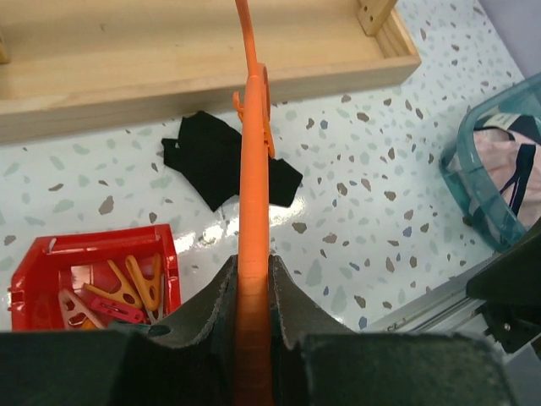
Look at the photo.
Question: I want to know how far the spot at pixel 512,72 is from the camera. Answer in centimeters. A rough figure will do. Digits only.
Answer: 66

Question: Looking at this photo, what's the depth of the spot at pixel 167,337 in centimeters? A rough figure will do. Digits only.
Answer: 7

Question: What's the camera's distance to the spot at pixel 297,304 in centimeters? A rough figure will do. Digits only.
Answer: 9

